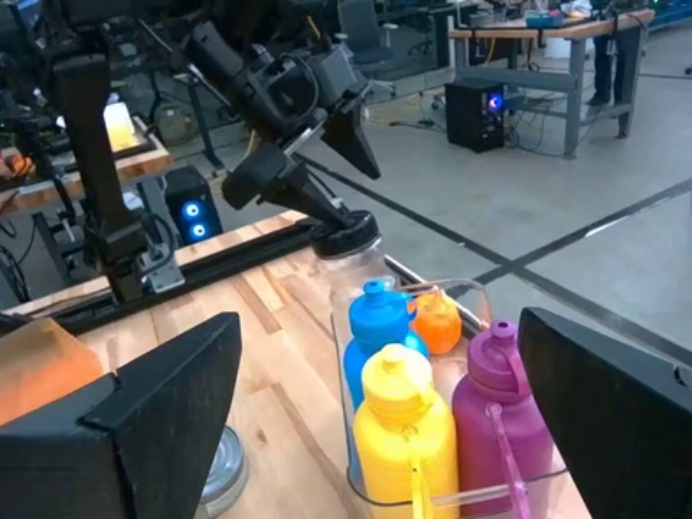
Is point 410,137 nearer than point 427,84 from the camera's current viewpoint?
Yes

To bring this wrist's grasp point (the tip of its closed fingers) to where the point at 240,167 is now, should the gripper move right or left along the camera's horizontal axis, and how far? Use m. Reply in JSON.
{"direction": "left", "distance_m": 0.094}

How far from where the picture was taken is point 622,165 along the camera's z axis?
123.34 inches

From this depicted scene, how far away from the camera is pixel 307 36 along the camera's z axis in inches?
14.83

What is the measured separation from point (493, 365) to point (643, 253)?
7.821 ft

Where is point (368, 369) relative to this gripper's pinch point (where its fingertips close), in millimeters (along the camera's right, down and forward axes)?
(4, 54, 201)

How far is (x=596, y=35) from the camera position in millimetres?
2699

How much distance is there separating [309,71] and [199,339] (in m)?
0.328

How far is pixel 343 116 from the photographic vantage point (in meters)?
0.457

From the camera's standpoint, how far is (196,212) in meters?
2.296

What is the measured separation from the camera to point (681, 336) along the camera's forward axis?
174.9 centimetres

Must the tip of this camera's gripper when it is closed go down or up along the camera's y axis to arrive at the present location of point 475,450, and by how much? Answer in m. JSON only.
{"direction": "down", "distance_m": 0.109}

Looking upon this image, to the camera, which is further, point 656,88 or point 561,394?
point 656,88

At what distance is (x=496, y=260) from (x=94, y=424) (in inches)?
96.97

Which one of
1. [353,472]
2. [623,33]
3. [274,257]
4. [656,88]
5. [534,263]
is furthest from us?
[656,88]

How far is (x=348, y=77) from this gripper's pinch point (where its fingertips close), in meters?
0.325

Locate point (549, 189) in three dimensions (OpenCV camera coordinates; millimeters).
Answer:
(1294, -444, 2983)

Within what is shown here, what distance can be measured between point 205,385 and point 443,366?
509mm

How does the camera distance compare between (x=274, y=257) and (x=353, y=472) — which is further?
(x=274, y=257)

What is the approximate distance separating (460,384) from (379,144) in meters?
4.072

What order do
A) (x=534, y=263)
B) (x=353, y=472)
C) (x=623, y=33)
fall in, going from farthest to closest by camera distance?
(x=623, y=33) → (x=534, y=263) → (x=353, y=472)

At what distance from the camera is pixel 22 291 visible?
1.701 m

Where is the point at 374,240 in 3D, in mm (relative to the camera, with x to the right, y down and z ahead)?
(26, -18, 443)

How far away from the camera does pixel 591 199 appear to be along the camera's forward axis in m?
2.784

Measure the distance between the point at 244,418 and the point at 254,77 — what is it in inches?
14.47

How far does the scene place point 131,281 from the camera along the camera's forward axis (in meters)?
0.750

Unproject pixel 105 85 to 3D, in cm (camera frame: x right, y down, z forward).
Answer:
(-29.9, -21.6, 58.3)
